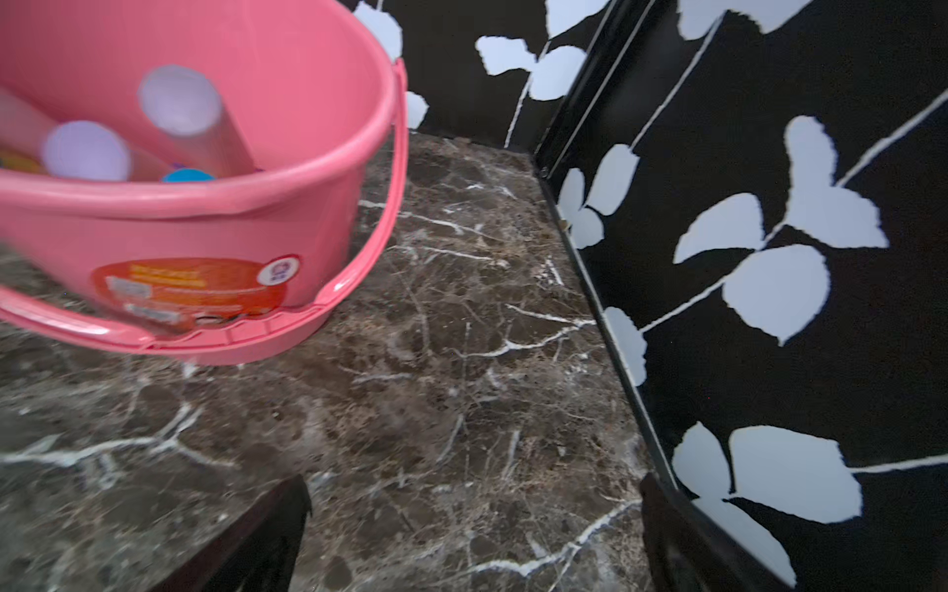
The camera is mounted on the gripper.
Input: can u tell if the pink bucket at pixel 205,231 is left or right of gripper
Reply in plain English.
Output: Left, that's it.
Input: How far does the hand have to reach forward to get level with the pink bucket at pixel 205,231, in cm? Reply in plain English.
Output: Approximately 6.4cm.
